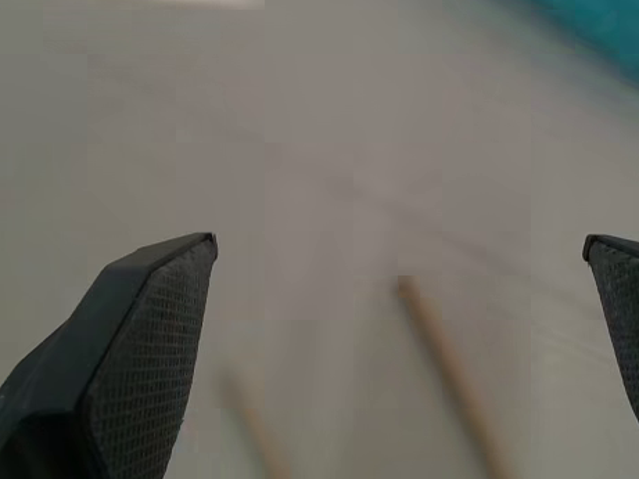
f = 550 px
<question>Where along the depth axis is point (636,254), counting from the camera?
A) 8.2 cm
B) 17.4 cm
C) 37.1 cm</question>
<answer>A</answer>
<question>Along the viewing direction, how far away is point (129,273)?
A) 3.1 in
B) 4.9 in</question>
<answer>A</answer>
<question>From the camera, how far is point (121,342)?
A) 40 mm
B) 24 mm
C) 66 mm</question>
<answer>C</answer>
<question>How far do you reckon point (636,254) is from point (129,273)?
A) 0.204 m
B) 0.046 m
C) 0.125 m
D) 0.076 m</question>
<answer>D</answer>
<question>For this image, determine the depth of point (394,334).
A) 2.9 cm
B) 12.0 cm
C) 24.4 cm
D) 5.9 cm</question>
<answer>C</answer>
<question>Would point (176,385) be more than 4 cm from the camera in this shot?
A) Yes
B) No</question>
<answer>A</answer>
